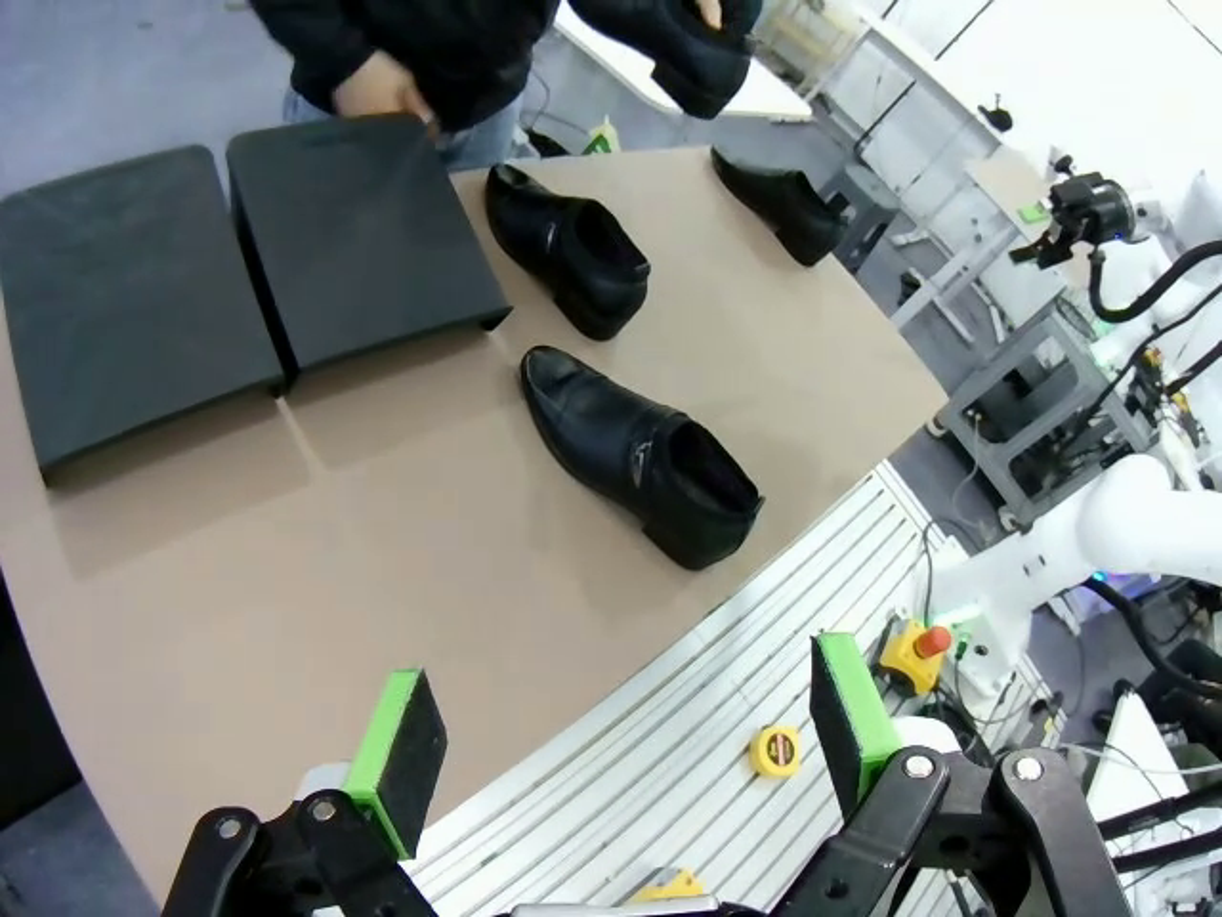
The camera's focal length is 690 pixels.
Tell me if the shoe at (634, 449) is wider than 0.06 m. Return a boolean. True
